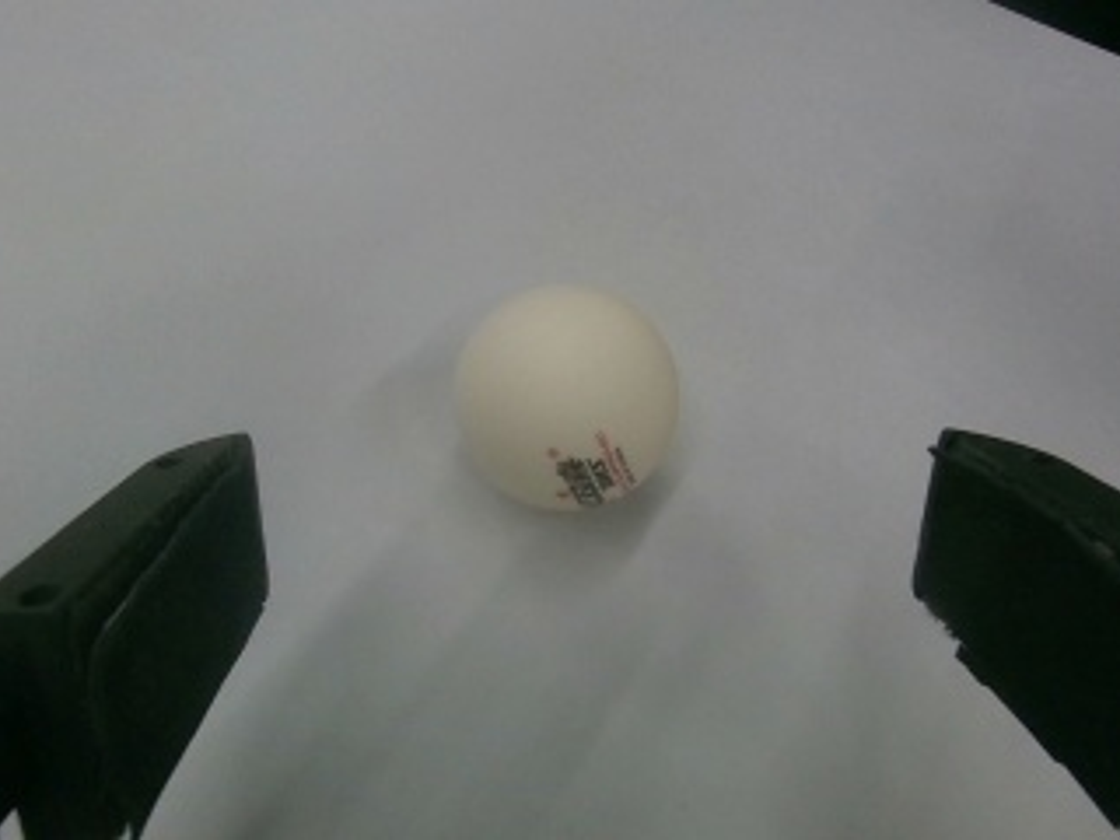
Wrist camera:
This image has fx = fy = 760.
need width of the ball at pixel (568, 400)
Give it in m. about 0.037 m
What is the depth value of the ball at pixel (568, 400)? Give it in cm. about 11.9 cm
